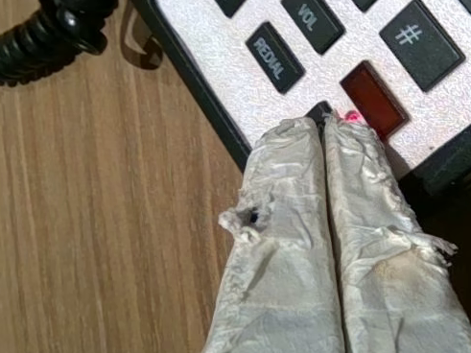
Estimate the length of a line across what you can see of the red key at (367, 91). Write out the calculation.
Actual size ≈ 1.5 cm
Opposite edges: (352, 70), (394, 130)
Apparent size = √((394 - 352)² + (130 - 70)²) = 73 px
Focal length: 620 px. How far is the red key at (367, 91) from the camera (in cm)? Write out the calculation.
Distance from the camera = focal length × actual size / apparent size = 620 × 1.5 / 73 = 12.7 cm
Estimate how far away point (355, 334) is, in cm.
7.8
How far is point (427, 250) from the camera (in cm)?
9.0
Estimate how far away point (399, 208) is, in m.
0.097
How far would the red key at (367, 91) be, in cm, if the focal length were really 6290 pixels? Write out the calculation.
Distance from the camera = focal length × actual size / apparent size = 6290 × 1.5 / 73 = 129.2 cm
